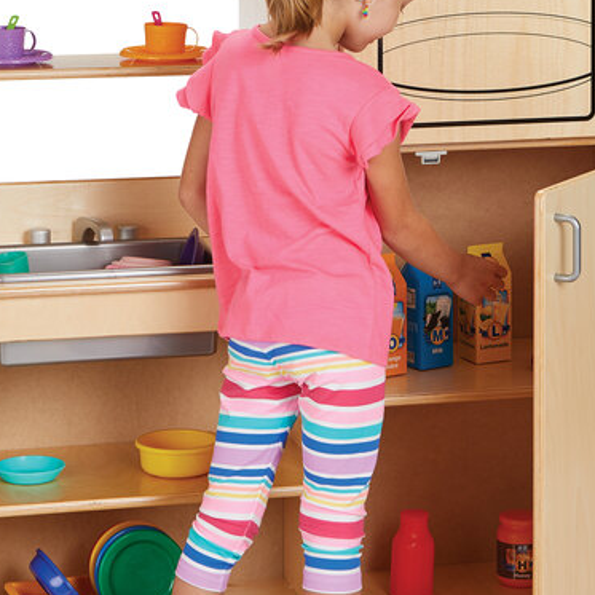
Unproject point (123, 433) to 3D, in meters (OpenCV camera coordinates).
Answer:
(-0.37, 0.29, 4.37)

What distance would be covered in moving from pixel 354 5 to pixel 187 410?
116 centimetres

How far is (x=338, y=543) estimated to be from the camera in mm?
3693

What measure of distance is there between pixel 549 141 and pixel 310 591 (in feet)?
3.40

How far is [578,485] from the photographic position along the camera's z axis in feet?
12.4

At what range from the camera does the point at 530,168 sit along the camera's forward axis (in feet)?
14.7

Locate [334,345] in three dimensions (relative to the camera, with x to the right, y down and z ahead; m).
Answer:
(0.06, 0.08, 3.62)

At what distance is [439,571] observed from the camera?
4.57m

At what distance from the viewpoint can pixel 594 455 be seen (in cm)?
383

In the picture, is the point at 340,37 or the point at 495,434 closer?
the point at 340,37

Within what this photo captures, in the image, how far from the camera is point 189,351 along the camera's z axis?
159 inches

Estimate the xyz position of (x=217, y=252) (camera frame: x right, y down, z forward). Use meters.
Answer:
(-0.15, -0.08, 3.74)

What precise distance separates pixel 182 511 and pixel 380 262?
1.01 m

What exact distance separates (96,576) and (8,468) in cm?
30

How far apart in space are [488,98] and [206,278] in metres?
0.65

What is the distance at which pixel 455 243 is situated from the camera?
4.47 m

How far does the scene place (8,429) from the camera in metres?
4.30

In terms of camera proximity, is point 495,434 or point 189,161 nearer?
point 189,161

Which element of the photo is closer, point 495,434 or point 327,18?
point 327,18

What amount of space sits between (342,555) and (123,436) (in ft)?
2.73

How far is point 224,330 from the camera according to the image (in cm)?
373
